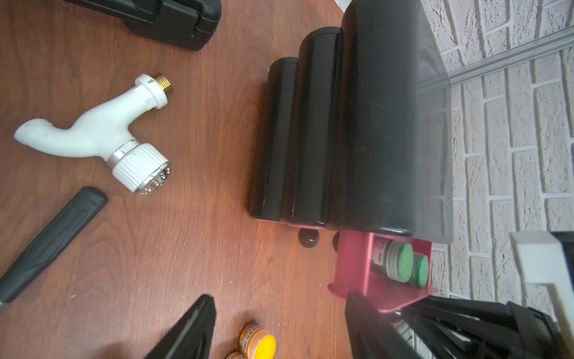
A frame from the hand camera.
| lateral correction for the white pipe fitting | Left |
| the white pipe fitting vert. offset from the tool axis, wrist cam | 5.1 cm up |
